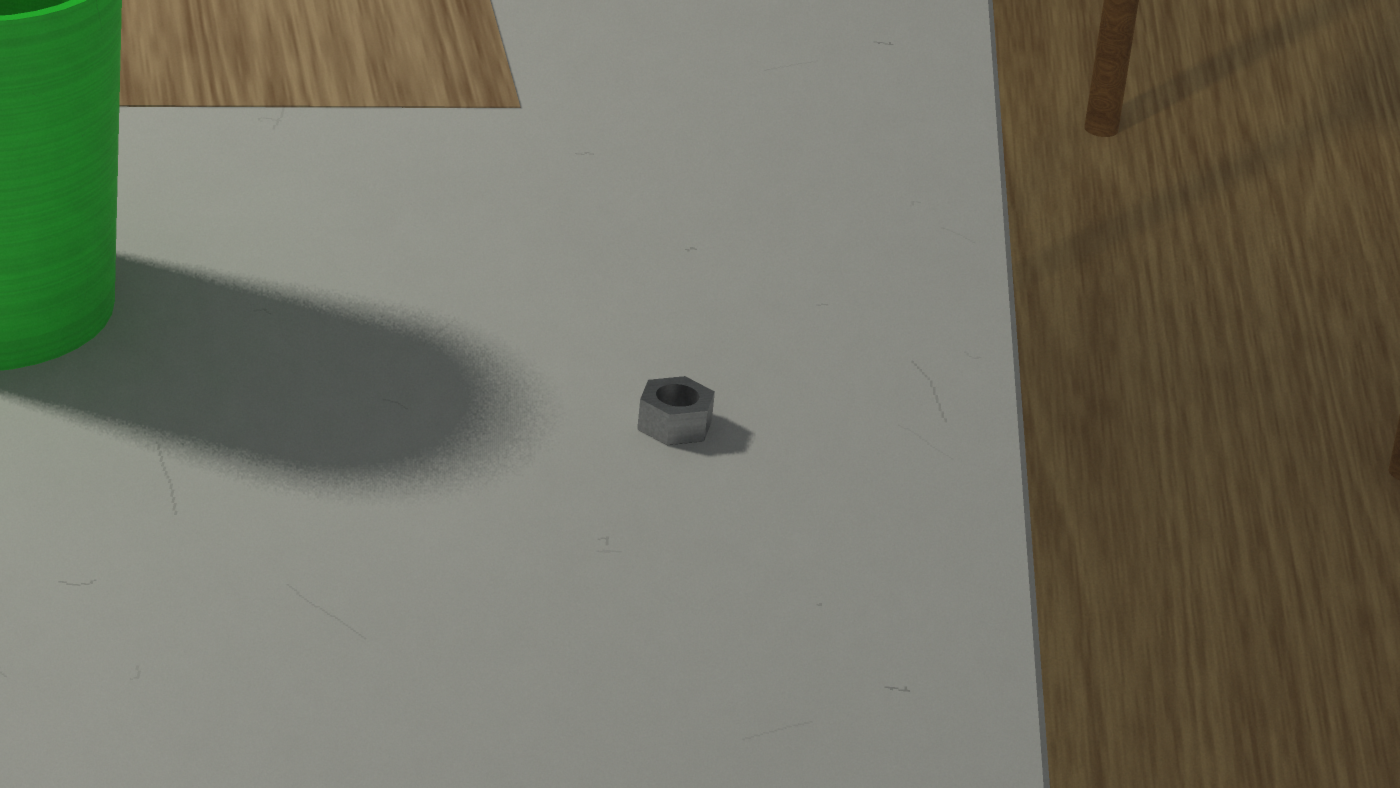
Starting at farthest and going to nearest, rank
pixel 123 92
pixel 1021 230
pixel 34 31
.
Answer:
1. pixel 1021 230
2. pixel 123 92
3. pixel 34 31

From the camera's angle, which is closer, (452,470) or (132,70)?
(452,470)

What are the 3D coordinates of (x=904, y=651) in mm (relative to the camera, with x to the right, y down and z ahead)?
(53, 67, 1119)

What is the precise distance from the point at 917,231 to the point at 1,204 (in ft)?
0.973

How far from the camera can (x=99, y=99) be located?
3.871ft

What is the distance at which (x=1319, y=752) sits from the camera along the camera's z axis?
276.4cm

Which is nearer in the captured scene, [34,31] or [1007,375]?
[34,31]

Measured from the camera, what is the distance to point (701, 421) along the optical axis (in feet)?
3.923

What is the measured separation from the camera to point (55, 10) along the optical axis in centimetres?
115.1

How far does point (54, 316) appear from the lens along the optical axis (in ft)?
3.935

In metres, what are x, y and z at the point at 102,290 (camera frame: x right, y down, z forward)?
(-0.170, -0.029, 1.216)

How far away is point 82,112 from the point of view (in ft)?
3.852

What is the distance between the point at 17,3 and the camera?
1.226 m

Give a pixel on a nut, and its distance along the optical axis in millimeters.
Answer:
[676, 410], 1193 millimeters

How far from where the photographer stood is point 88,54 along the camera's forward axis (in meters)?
1.167

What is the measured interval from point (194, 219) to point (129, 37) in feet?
0.397

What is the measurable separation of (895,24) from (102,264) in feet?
1.119

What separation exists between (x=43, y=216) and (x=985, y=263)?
11.62 inches
